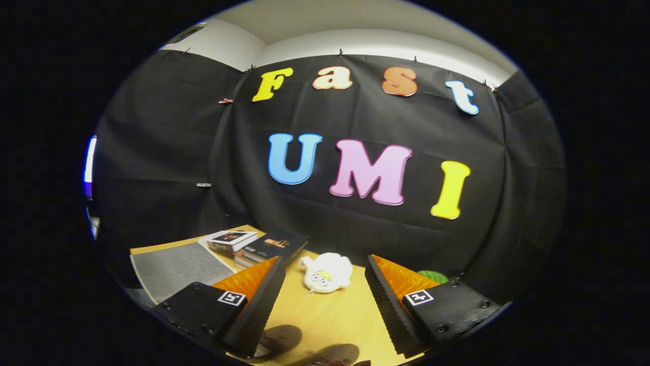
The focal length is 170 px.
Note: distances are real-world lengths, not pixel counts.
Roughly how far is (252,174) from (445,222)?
1.117 meters

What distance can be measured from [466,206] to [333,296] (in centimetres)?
78.5

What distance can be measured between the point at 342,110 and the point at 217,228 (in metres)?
1.213

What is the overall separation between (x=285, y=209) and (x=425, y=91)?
1100mm

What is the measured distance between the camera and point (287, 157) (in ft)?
2.879

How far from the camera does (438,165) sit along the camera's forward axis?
683 mm

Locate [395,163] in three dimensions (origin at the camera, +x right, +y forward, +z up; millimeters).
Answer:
(306, 740, 139)

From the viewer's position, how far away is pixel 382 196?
2.517ft

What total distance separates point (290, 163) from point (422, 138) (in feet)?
2.302

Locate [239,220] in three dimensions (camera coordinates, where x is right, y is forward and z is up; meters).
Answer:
(-0.619, 1.001, -0.245)

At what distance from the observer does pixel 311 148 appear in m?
0.839

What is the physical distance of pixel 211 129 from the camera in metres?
0.924

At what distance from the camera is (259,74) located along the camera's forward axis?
0.908m

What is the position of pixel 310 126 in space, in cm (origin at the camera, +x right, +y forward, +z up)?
(-10.8, 83.2, 38.8)

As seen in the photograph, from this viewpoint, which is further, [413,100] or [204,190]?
[204,190]

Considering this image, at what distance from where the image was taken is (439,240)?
2.287ft

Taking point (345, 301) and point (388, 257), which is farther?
point (388, 257)

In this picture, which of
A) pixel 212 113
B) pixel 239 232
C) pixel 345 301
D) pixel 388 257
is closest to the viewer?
pixel 345 301

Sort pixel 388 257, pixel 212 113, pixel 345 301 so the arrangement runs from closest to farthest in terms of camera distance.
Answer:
pixel 345 301
pixel 388 257
pixel 212 113

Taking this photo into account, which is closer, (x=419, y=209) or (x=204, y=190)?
(x=419, y=209)

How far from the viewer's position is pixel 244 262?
48.1 centimetres

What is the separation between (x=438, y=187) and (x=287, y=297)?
823 millimetres

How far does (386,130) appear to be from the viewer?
0.735 m
